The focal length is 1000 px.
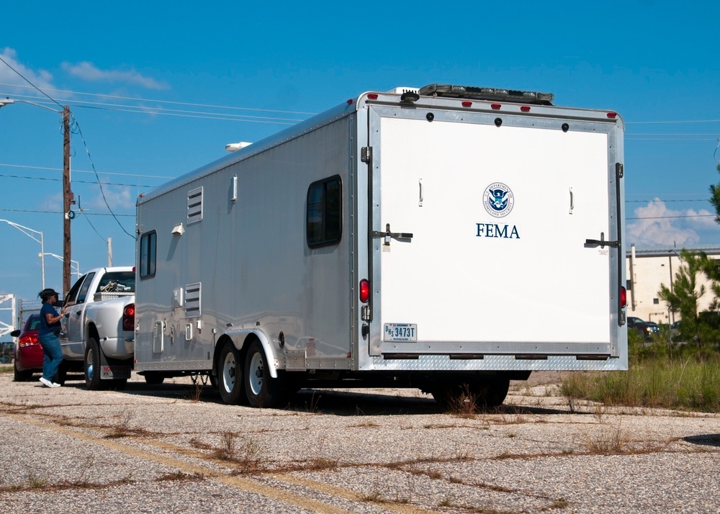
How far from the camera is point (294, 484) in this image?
5.95m

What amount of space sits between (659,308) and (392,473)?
73122mm

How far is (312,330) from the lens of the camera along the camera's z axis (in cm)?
1057

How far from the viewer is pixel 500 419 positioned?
390 inches

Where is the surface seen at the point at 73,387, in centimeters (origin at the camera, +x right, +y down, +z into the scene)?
(-508, 231, 1777)

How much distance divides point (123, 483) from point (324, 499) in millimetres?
1300

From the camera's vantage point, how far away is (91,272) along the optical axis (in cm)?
1764

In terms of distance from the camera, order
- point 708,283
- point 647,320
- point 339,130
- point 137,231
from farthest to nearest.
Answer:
point 647,320 → point 708,283 → point 137,231 → point 339,130

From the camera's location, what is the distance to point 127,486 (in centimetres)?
588

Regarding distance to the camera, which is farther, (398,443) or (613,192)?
(613,192)

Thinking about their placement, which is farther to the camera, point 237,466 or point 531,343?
point 531,343

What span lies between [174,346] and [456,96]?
5958mm

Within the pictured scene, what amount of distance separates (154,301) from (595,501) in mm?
10592

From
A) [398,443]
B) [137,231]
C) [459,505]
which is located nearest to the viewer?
[459,505]

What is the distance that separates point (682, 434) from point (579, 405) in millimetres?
4133

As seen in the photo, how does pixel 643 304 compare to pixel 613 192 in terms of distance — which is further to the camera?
pixel 643 304

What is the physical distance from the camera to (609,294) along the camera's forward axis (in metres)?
10.8

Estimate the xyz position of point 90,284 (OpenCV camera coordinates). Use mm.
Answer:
(-4685, 482, 17438)

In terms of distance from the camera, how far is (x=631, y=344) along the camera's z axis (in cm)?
1941

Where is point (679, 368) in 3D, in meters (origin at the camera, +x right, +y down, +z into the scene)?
(4.52, 1.59, 14.21)

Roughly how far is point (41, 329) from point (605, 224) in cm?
1037

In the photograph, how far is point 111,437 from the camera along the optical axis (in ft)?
27.6

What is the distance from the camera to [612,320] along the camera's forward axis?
10.8 meters
